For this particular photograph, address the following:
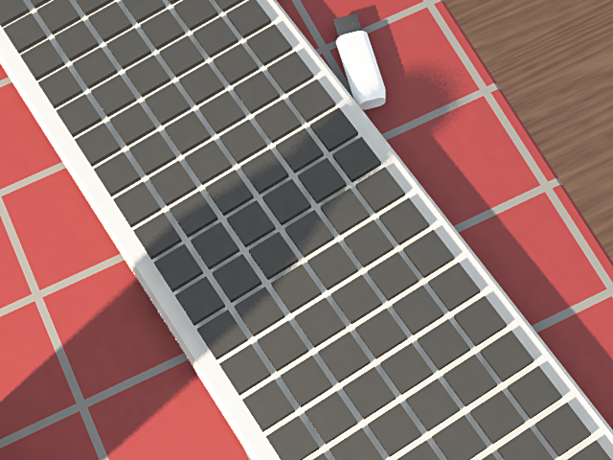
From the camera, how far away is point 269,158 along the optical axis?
1.845ft

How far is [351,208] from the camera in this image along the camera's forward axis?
549 millimetres

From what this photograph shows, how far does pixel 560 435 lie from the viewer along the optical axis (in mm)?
499

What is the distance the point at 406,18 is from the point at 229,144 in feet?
0.378

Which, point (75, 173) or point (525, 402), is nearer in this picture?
point (525, 402)

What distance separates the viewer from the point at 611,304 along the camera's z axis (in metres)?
0.538

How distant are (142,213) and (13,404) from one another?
0.102 meters

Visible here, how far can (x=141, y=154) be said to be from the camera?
1.864ft

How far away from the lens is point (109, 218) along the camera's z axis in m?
0.559

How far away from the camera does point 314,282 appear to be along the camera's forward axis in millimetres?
535

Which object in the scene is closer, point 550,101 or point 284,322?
point 284,322

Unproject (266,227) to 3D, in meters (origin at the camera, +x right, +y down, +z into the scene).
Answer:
(-0.018, -0.001, 0.548)

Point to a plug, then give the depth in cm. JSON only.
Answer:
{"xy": [359, 62], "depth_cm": 58.9}

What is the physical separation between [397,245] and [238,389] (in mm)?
95

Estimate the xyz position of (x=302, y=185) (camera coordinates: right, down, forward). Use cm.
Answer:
(-0.2, -2.0, 55.9)

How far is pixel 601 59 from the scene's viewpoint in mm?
1371

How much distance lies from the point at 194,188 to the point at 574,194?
32.12 inches
